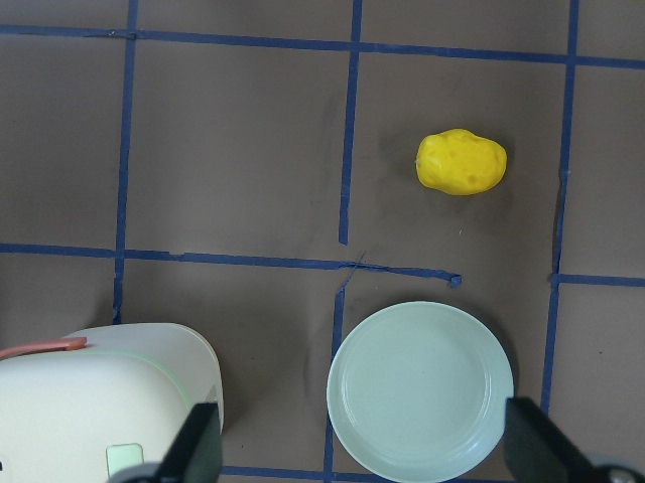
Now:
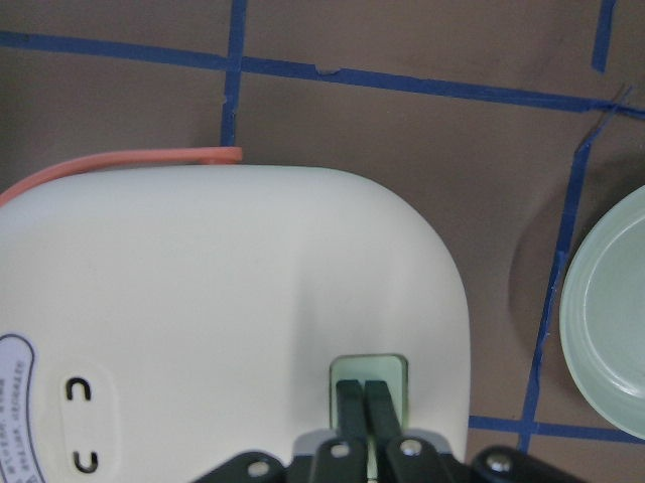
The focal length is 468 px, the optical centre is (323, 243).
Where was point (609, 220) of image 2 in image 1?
[354, 338]
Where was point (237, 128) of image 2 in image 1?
[123, 292]
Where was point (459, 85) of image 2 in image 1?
[258, 258]
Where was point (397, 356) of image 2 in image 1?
[137, 444]
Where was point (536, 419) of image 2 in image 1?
[333, 470]
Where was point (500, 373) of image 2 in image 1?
[304, 439]
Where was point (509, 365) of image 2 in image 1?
[310, 433]
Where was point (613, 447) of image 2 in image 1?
out of view
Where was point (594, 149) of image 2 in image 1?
[347, 291]
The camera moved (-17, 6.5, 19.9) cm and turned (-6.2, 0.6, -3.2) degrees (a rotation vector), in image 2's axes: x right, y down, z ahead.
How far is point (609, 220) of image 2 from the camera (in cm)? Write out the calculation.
In image 1: (354, 338)
Lens distortion: small
With the camera's turn undone = (354, 338) rotated by (6.2, -0.6, 3.2) degrees = (345, 288)
Disparity in x = 345 − 609 = -264 px
Pixels from centre = 345 − 323 = 22 px
Depth = (focal length × move right − pixels from centre × move ahead) ÷ disparity = (468 × (-17) − 22 × 19.9) ÷ (-264) = (-7956 − 437.8) ÷ (-264) = -8393.8 ÷ (-264) = 31.8 cm
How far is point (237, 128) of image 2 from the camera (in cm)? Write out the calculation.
In image 1: (123, 292)
Lens distortion: small
With the camera's turn undone = (123, 292) rotated by (6.2, -0.6, 3.2) degrees = (117, 230)
Disparity in x = 117 − 237 = -120 px
Pixels from centre = 117 − 323 = -206 px
Depth = (focal length × move right − pixels from centre × move ahead) ÷ disparity = (468 × (-17) − (-206) × 19.9) ÷ (-120) = (-7956 − (-4099.4)) ÷ (-120) = -3856.6 ÷ (-120) = 32.1 cm
